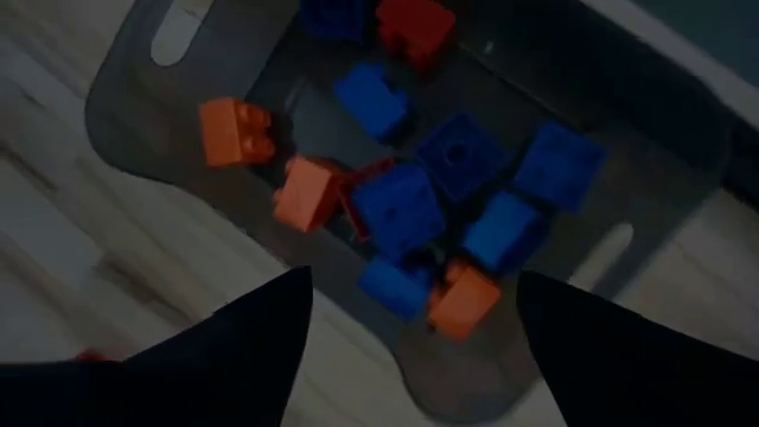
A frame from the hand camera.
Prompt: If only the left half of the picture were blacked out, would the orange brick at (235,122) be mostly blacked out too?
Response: Yes

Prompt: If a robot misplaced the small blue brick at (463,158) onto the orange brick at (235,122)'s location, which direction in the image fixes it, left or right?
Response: Right

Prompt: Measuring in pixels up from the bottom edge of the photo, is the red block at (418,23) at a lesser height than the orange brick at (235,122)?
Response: No

